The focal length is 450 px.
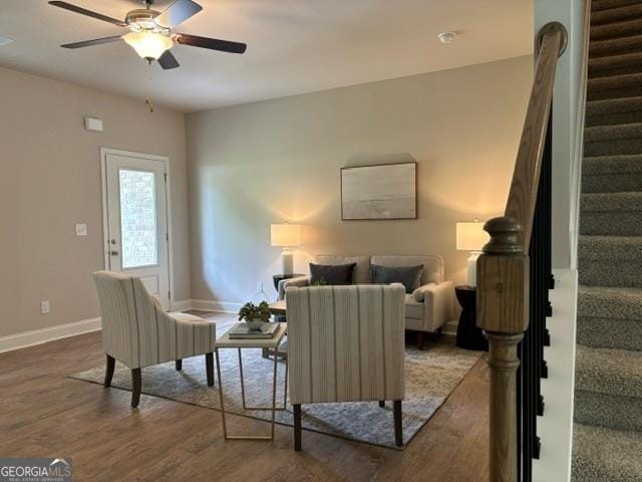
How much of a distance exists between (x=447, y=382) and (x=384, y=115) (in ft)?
10.0

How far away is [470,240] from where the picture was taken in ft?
14.1

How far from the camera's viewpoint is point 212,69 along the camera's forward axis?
15.3ft

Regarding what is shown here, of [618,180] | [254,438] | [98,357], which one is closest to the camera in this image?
[618,180]

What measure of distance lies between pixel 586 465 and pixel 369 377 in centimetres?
130

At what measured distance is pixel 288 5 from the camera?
3.27m

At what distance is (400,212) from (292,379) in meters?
3.05

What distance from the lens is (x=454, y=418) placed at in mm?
2791

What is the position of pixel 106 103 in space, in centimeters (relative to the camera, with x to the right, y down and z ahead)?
(-260, -166, 548)

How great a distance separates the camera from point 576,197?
1926mm

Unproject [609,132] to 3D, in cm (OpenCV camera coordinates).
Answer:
(151, -57, 237)

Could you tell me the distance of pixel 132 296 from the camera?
3059 millimetres

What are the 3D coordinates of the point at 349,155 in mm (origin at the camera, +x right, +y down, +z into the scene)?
(342, -1026, 5402)

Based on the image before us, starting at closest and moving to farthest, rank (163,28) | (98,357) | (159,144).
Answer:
(163,28) → (98,357) → (159,144)

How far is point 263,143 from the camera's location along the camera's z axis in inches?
236

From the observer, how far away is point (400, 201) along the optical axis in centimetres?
508

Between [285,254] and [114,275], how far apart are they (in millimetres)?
2591

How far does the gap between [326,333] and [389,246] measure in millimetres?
2940

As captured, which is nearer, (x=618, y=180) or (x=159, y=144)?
(x=618, y=180)

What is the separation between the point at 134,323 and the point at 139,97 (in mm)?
3703

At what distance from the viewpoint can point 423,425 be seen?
270cm

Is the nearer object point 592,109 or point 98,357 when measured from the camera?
point 592,109

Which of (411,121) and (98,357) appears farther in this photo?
(411,121)
